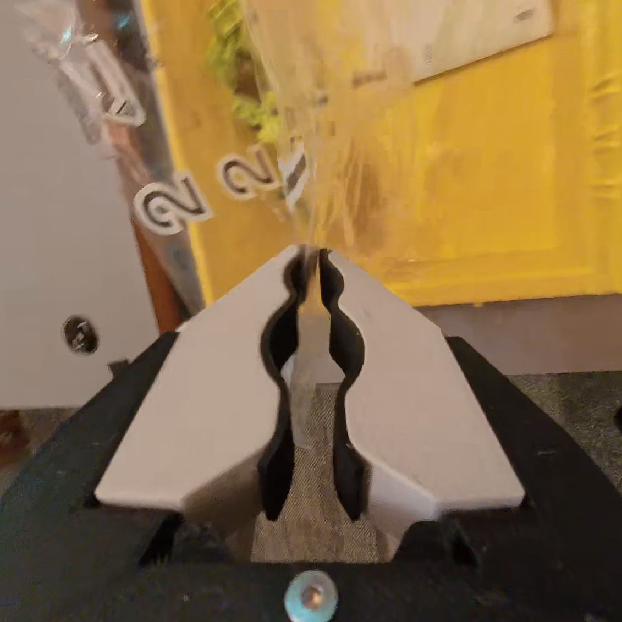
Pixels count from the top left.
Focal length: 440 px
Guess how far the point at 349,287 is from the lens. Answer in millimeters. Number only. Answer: 113
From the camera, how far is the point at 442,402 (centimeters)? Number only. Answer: 8.0
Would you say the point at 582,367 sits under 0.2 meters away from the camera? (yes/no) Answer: no
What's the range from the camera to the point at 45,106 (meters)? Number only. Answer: 0.324
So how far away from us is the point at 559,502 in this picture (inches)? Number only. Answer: 2.5
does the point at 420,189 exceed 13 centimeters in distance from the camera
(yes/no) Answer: yes
